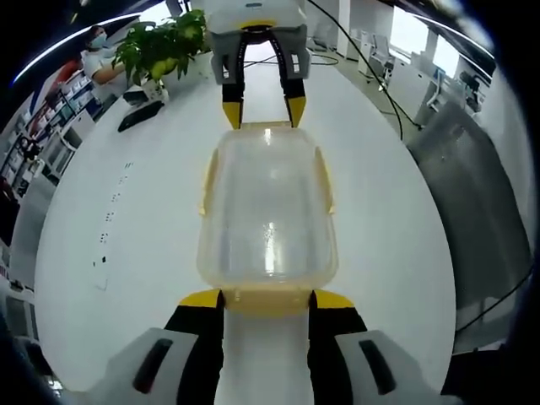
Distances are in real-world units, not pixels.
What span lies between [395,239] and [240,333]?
0.222 metres

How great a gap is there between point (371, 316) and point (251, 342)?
0.448ft

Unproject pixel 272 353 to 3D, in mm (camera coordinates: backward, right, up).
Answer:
(-142, 6, -152)

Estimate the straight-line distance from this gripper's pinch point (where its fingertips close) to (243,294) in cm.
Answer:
2.3

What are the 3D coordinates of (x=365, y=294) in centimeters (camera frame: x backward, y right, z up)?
(-16.5, 11.2, -9.8)

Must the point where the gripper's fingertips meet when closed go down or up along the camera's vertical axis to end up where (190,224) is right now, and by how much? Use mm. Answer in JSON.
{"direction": "up", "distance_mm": 31}

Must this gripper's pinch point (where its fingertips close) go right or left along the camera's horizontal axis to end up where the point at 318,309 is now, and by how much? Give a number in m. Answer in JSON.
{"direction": "right", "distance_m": 0.029}

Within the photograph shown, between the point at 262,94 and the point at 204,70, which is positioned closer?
the point at 262,94

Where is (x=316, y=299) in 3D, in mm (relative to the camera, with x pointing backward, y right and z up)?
(-91, 28, -52)

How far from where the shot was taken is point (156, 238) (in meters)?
0.211

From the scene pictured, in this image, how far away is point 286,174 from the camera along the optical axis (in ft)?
0.650

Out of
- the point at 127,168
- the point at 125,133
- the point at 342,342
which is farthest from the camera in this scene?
the point at 125,133

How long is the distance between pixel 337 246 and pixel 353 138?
0.207 metres

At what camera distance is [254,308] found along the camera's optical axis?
0.107 meters

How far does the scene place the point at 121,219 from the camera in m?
0.229

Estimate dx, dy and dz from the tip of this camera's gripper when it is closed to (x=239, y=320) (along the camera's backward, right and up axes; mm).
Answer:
(-37, -27, -67)

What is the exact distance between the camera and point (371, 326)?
0.145 meters

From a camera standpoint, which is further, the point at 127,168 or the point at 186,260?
the point at 127,168

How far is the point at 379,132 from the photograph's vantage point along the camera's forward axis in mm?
293

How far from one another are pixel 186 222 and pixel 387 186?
0.983 ft

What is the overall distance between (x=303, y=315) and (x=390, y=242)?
143mm

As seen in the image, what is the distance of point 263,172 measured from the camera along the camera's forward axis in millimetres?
200

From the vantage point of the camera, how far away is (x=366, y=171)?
0.805 feet

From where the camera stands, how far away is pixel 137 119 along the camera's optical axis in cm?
38.4

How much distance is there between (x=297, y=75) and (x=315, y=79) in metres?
0.392

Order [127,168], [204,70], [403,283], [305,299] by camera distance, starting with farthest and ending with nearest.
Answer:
[204,70] > [127,168] > [403,283] > [305,299]
